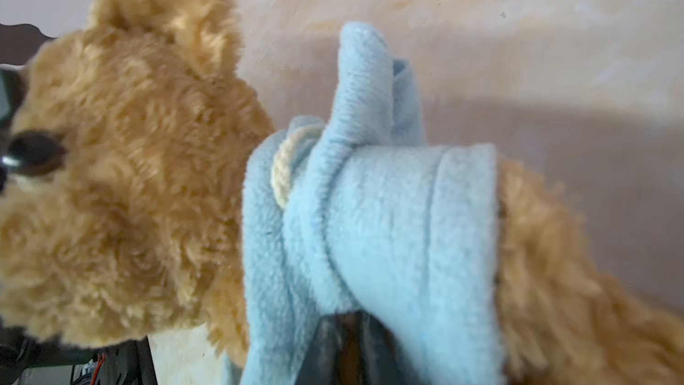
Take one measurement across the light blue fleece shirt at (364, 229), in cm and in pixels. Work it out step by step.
Actual size ~ 6.5 cm
Endpoints: (242, 219), (497, 240)
Size in the image = sqrt((497 - 242)**2 + (240 - 219)**2) = 256 px
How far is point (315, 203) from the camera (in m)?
0.081
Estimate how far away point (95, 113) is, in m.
0.105
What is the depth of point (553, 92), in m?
0.143
